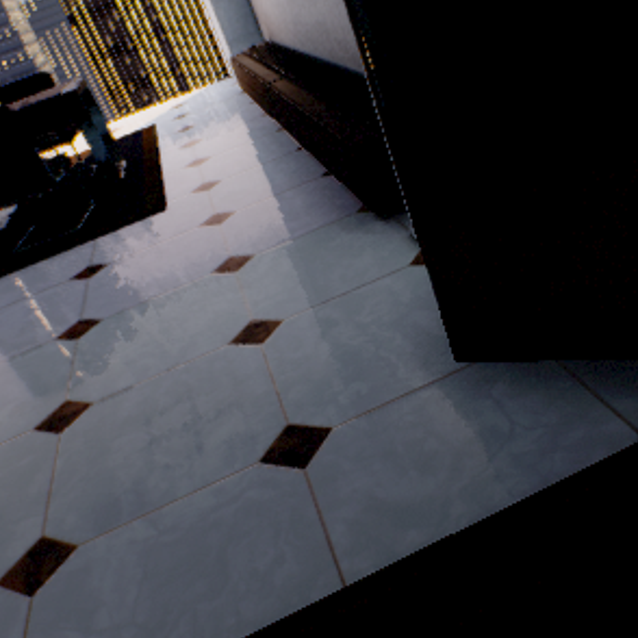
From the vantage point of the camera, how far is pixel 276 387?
7.43ft

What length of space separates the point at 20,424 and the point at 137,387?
467 mm

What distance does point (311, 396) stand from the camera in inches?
84.7

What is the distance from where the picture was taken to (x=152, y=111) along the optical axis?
8198 millimetres

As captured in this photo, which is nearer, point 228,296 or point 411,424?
point 411,424

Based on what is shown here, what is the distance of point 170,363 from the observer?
8.75 ft

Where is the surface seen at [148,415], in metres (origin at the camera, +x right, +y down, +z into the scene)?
(-0.56, 0.32, 2.40)

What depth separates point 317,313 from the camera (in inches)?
102

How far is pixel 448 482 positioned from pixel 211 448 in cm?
78

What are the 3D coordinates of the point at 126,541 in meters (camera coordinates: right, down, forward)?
(-0.50, 0.59, 1.89)

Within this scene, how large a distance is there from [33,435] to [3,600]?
31.0 inches

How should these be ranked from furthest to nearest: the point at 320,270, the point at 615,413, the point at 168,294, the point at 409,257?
the point at 168,294 → the point at 320,270 → the point at 409,257 → the point at 615,413

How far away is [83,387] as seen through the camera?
2.75 m

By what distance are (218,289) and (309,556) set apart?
1695 millimetres

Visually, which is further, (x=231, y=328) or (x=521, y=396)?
(x=231, y=328)

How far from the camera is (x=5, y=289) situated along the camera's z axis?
417cm

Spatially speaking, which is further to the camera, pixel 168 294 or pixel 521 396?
pixel 168 294

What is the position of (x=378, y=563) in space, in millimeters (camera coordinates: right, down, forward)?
(135, 532, 1518)

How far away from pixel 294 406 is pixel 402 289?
2.16 ft

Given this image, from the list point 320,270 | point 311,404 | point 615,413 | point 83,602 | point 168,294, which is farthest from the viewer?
point 168,294

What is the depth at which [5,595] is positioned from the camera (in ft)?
6.17

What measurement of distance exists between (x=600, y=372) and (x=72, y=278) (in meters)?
3.01

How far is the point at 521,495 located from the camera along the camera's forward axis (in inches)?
60.1
